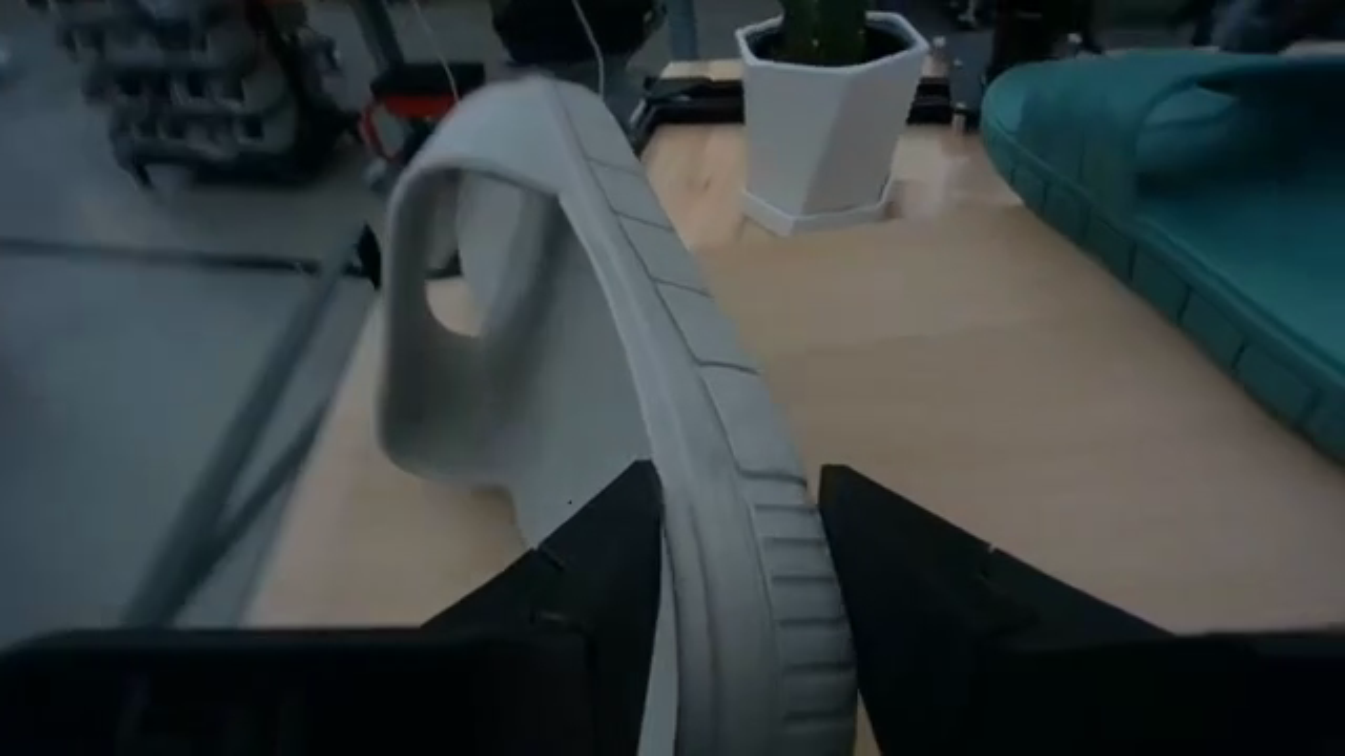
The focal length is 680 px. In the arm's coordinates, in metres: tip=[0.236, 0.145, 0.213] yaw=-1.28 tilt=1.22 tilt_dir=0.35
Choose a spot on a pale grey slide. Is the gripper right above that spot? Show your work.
Pale grey slide: pixel (599, 379)
Where the gripper would land: (739, 503)
Error right in the image ~ -0.033 m
Error up in the image ~ 0.064 m
Image right, in the arm's axes = (cos(yaw), sin(yaw)) = (cos(-1.28), sin(-1.28)) = (0.287, -0.958)
Image up, in the arm's axes = (-sin(yaw), cos(yaw)) = (0.958, 0.287)
Move = error right * image right + error up * image up = -0.033 * (0.287, -0.958) + 0.064 * (0.958, 0.287) = (0.052, 0.050) m
Target = tip + move = (0.236, 0.145) + (0.052, 0.050) = (0.288, 0.195) m
Length of the move = sqrt(0.052**2 + 0.050**2) = 0.072 m
Lined up (within 0.02 m)? 0.072 >= 0.02, so no
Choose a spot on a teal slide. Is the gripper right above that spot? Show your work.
Teal slide: pixel (1169, 150)
Where the gripper would land: (739, 503)
Error right in the image ~ 0.173 m
Error up in the image ~ 0.182 m
Image right, in the arm's axes = (cos(yaw), sin(yaw)) = (cos(-1.28), sin(-1.28)) = (0.287, -0.958)
Image up, in the arm's axes = (-sin(yaw), cos(yaw)) = (0.958, 0.287)
Move = error right * image right + error up * image up = 0.173 * (0.287, -0.958) + 0.182 * (0.958, 0.287) = (0.224, -0.113) m
Target = tip + move = (0.236, 0.145) + (0.224, -0.113) = (0.460, 0.032) m
Length of the move = sqrt(0.224**2 + (-0.113)**2) = 0.251 m
Lined up (within 0.02 m)? 0.251 >= 0.02, so no
